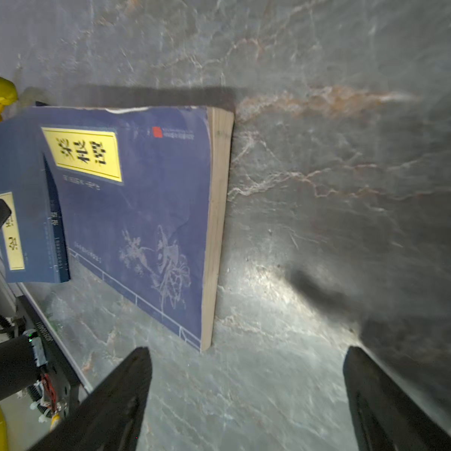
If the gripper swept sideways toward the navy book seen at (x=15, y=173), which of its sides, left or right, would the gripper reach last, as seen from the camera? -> left
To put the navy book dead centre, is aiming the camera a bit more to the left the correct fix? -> yes
